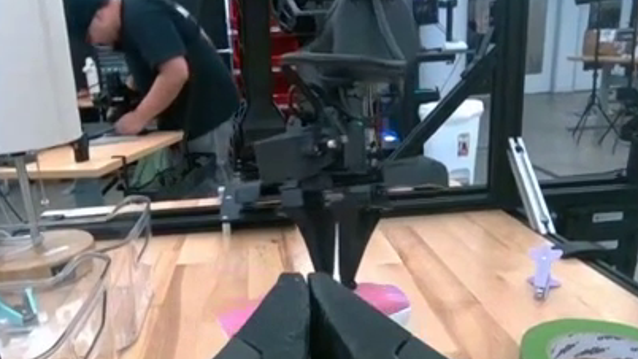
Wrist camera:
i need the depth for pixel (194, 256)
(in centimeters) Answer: 68.8 centimeters
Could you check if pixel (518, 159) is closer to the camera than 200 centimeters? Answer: yes
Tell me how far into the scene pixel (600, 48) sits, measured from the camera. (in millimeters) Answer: 4412 millimeters
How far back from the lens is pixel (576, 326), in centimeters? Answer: 43.4 centimeters
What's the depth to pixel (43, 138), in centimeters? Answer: 57.4 centimeters
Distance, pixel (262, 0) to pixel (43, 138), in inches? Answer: 12.4 inches
